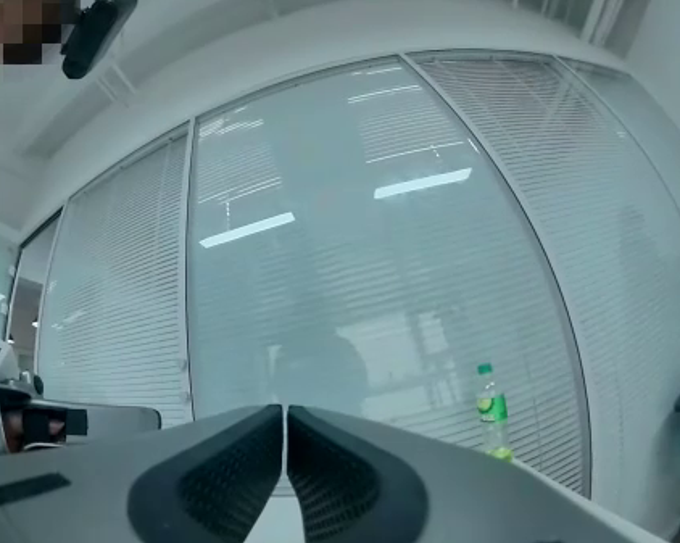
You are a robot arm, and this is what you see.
Operator: Am I right that point [369, 223] is closer to the camera than point [179, 210], or not?
Robot: yes
Operator: Am I right that point [471, 411] is closer to the camera than point [410, 227], or not?
Robot: yes
Operator: Am I right that point [426, 94] is closer to the camera than point [279, 273], or not?
Robot: no
Operator: For this image, determine the depth of point [240, 187]. Measure in cm. A rough figure will do.
Robot: 81 cm
Operator: Taking depth into account, what's the distance between point [410, 227] and point [369, 223]? Measure in cm. A rough figure will do.
Robot: 12 cm
